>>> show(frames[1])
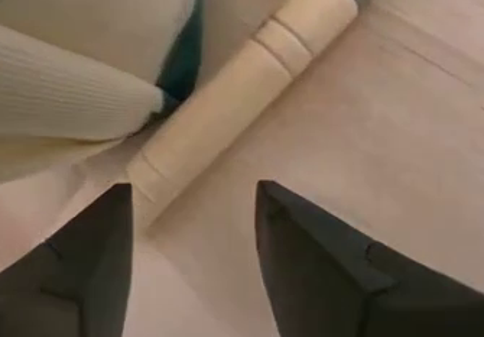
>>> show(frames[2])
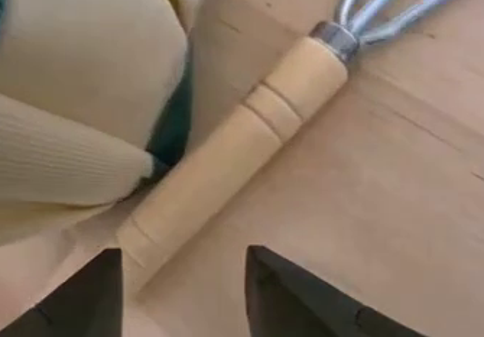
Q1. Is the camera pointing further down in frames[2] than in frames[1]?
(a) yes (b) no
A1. (b) no

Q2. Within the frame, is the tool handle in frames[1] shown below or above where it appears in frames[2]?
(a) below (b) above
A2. (b) above

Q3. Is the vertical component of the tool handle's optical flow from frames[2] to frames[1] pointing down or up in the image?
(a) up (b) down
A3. (a) up

